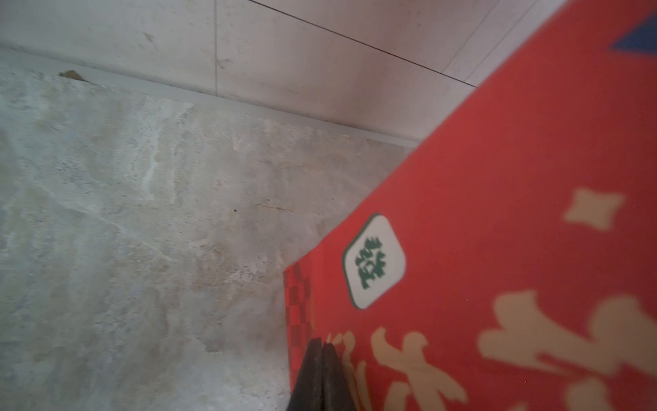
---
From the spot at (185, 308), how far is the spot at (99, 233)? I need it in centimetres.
They're about 7.2 cm apart.
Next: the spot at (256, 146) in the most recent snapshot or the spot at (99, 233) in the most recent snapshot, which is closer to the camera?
That would be the spot at (99, 233) in the most recent snapshot.
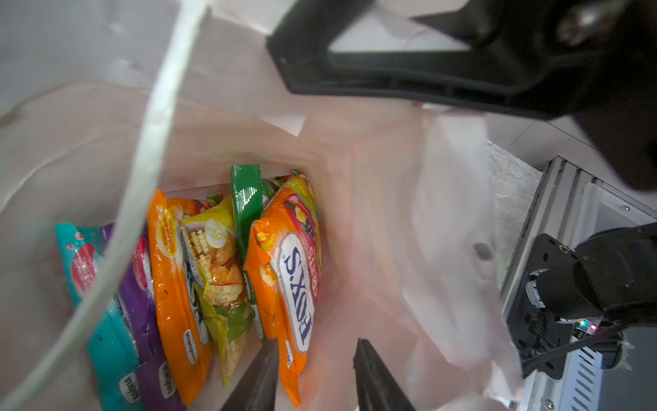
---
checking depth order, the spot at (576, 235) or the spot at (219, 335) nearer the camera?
The spot at (219, 335) is nearer.
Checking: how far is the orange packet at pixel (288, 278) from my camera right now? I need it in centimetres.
That's 15.2 cm.
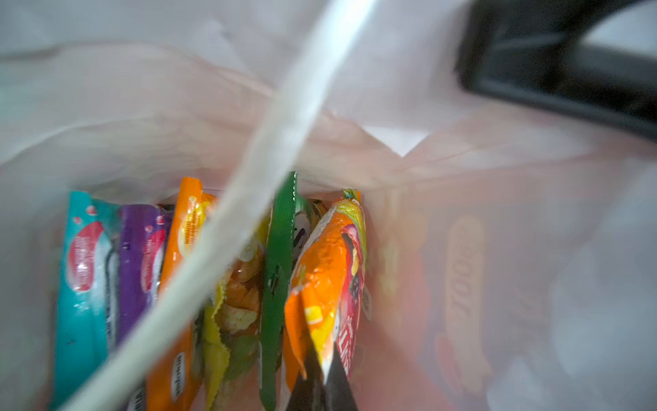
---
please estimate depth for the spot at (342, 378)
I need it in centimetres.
Somewhere near 7.0 cm.
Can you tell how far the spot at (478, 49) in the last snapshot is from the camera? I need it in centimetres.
It's 5.0 cm away.
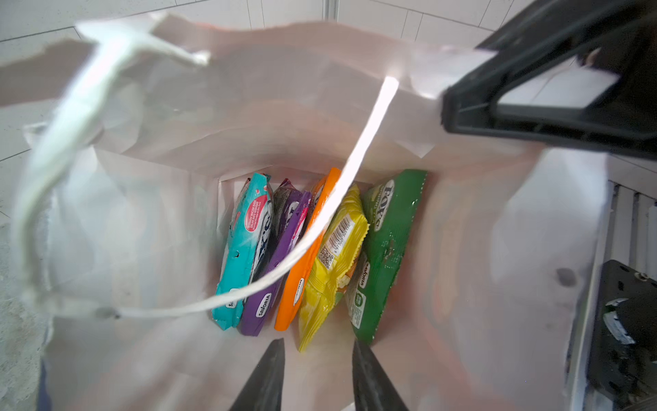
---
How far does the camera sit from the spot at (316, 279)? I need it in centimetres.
Somewhere near 21.7 cm.
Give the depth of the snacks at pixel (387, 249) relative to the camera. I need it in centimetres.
The depth is 20.0 cm.
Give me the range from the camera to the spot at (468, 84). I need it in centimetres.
That's 8.1 cm.
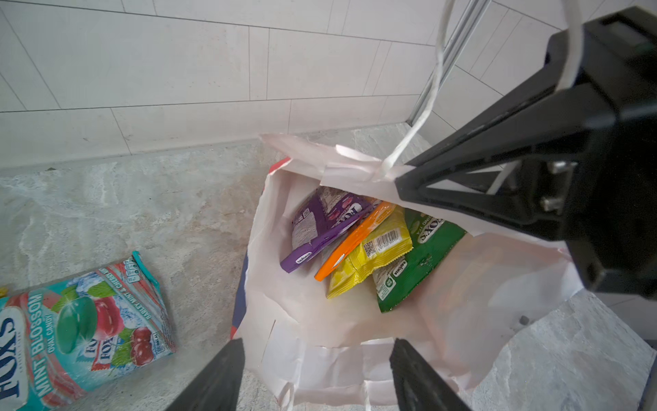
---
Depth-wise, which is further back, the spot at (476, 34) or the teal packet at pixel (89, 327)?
The spot at (476, 34), by depth.
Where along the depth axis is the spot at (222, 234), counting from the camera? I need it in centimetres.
The depth is 36.9 cm.
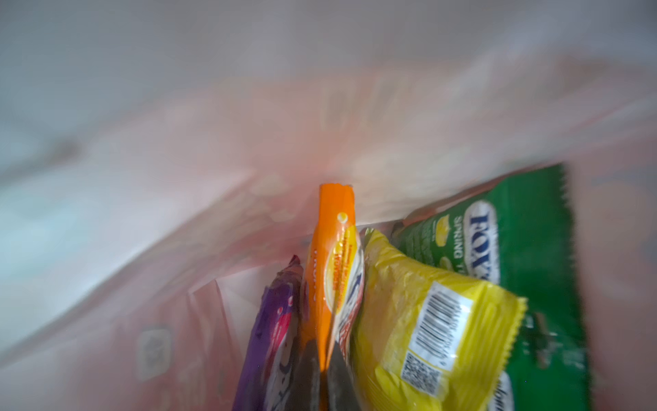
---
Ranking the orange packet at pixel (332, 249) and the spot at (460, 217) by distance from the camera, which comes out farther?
The more distant is the spot at (460, 217).
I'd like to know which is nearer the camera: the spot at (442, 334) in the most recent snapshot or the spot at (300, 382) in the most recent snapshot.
The spot at (300, 382) in the most recent snapshot is the nearer one.
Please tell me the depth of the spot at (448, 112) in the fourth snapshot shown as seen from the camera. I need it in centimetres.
Depth: 8.6 cm.
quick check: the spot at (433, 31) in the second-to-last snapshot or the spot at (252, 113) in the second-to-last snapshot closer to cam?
It's the spot at (252, 113) in the second-to-last snapshot.
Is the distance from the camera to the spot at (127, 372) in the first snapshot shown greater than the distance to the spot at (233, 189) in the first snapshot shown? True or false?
False
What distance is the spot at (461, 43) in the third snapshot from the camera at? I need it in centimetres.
It's about 5.1 cm away.
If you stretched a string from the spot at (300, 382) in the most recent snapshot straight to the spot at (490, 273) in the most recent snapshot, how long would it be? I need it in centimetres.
My estimate is 9.9 cm.
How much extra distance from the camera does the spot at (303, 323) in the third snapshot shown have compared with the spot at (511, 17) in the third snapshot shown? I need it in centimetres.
Around 2.2 cm deeper.
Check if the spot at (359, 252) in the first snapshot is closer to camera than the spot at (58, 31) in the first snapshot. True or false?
True
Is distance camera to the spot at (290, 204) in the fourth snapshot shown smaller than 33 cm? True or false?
True
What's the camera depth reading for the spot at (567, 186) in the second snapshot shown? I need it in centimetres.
The depth is 43.7 cm.
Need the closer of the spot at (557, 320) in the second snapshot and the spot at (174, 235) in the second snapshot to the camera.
the spot at (174, 235) in the second snapshot
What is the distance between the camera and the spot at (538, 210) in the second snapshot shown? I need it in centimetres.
It's about 40.5 cm away.
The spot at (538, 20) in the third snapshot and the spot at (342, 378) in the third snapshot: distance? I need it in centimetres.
It's about 9.4 cm.
